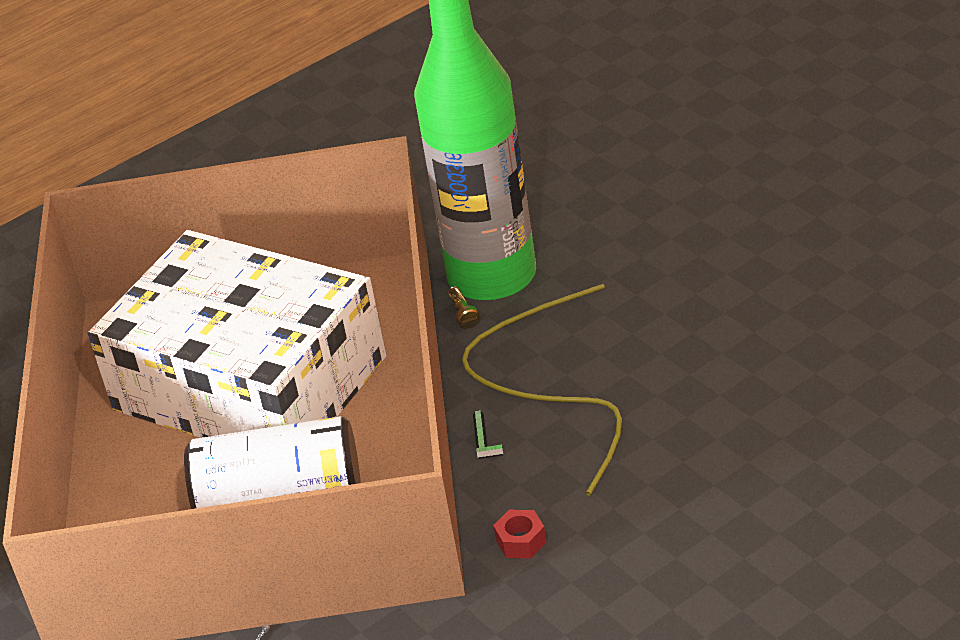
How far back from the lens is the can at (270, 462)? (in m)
1.52 metres
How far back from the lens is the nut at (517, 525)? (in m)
1.52 metres
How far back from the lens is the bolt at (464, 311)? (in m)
1.70 metres
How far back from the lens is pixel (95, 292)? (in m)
1.78 metres
